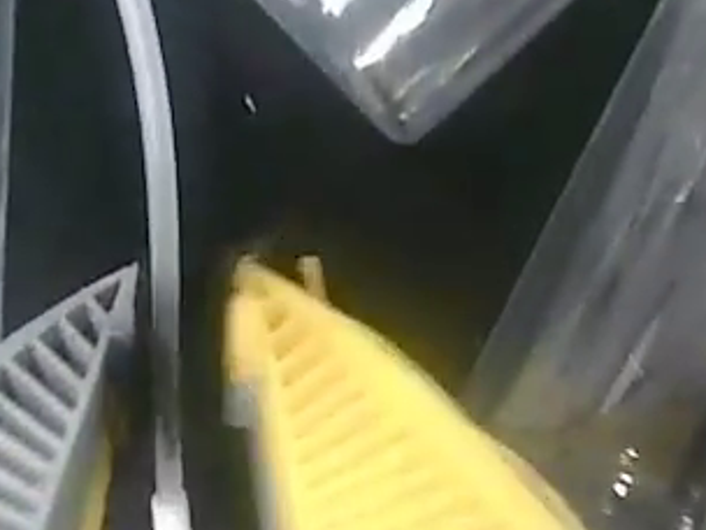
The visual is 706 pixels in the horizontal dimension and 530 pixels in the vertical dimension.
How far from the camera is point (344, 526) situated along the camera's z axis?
97mm

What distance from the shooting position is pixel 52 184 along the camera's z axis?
137mm

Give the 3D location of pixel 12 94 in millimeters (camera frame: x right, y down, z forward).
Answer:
(-45, -22, 134)

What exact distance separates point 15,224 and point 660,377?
8.9 centimetres

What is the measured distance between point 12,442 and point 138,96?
0.167ft

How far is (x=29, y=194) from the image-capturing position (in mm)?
137

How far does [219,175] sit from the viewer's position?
0.138 meters

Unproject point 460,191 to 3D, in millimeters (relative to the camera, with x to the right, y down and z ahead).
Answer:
(14, -10, 141)

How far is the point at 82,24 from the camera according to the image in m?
0.132

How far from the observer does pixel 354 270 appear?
0.143 m

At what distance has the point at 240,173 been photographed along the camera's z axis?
0.137 metres

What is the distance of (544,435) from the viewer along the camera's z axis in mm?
150

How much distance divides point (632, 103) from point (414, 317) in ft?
0.131

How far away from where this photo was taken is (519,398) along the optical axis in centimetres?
14.8

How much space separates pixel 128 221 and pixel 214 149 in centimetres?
1.5

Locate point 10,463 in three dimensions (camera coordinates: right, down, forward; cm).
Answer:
(-3.2, 1.9, 10.0)

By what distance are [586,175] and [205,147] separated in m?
0.050
